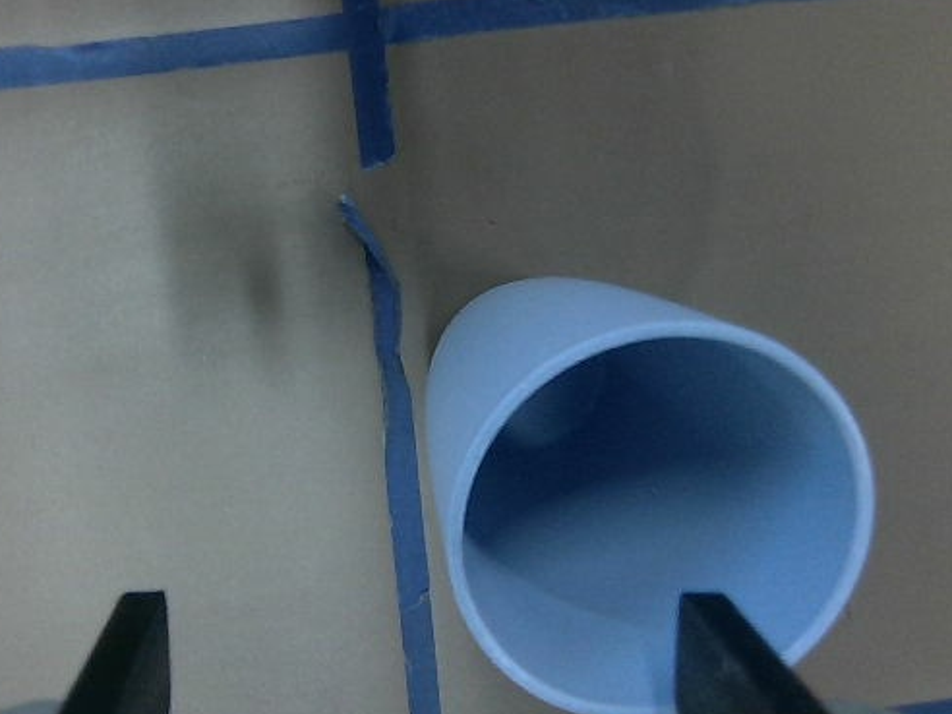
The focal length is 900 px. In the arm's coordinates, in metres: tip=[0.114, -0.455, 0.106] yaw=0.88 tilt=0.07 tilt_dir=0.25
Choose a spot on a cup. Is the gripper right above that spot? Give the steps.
Cup: at (633, 449)
Spot straight below the gripper: (370, 433)
Offset right in the picture ≈ 0.070 m
Offset up in the picture ≈ 0.000 m
Picture right, in the arm's axes = (cos(yaw), sin(yaw)) = (cos(0.88), sin(0.88)) = (0.637, 0.771)
Picture up, in the arm's axes = (-sin(yaw), cos(yaw)) = (-0.771, 0.637)
Move = offset right * picture right + offset up * picture up = 0.070 * (0.637, 0.771) + 0.000 * (-0.771, 0.637) = (0.045, 0.054) m
Goal = tip + move = (0.114, -0.455) + (0.045, 0.054) = (0.159, -0.401) m
Length of the move = sqrt(0.045^2 + 0.054^2) = 0.070 m
Lined up (within 0.02 m)? 0.070 >= 0.02, so no
